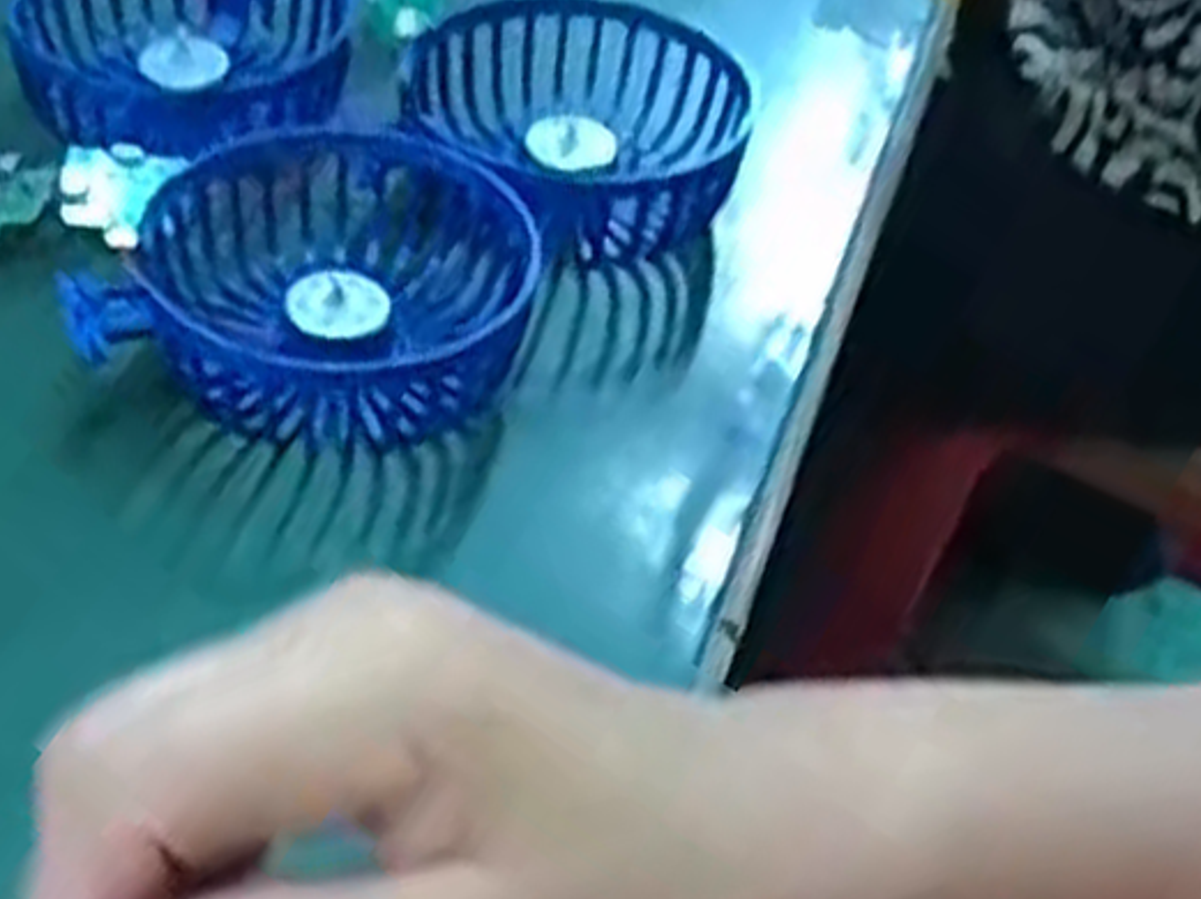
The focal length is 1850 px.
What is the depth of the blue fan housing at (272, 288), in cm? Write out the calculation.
Edges: (59, 282), (543, 282)
True span ≈ 11.4 cm
Span in pixels = 543 - 59 = 484 px
Depth = focal length × true span / span in pixels = 1850 × 11.4 / 484 = 43.6 cm
